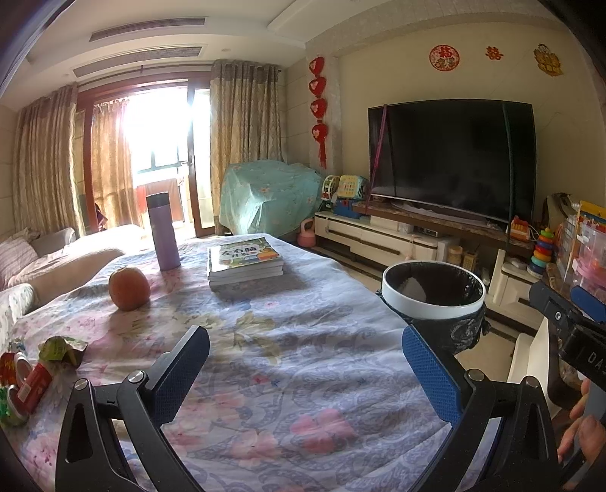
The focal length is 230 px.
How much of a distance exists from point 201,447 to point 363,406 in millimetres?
159

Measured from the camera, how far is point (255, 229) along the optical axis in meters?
2.014

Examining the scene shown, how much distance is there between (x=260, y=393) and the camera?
0.216 metres

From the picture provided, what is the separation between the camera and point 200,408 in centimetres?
18.9

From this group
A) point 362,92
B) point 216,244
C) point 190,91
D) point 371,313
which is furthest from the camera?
point 190,91

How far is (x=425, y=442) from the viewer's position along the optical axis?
0.138 meters

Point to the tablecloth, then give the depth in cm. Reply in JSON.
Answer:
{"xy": [303, 333], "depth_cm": 30.9}

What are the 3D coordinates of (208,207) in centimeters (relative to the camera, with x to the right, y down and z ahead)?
(-116.6, -62.6, 262.0)

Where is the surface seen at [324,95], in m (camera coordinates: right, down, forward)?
(0.184, -1.619, 1.913)

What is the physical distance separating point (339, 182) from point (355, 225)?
1.486 ft

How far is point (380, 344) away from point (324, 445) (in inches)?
6.18

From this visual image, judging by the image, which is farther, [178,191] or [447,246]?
[178,191]

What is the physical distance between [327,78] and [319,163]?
92.1 centimetres

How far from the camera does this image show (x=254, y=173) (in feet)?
7.397

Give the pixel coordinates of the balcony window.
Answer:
(158, 144)

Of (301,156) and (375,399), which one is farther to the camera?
(301,156)

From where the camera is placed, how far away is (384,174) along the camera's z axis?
1607 millimetres

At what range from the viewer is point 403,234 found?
140.0cm

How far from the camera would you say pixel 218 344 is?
11.39 inches
